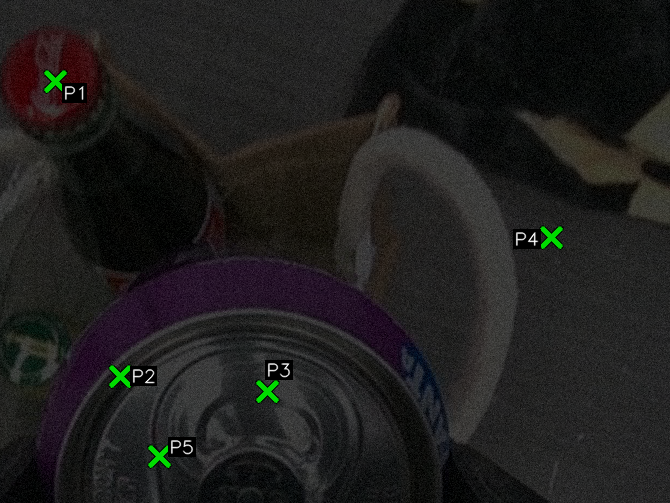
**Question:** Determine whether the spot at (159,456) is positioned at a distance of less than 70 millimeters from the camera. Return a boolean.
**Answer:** False

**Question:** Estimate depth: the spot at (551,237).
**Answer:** Approx. 462 millimeters.

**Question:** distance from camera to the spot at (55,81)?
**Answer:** Approx. 215 millimeters.

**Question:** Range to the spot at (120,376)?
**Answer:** Approx. 113 millimeters.

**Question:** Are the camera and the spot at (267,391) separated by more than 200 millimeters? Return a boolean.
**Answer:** False

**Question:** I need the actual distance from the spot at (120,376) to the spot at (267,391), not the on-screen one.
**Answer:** Approx. 20 millimeters.

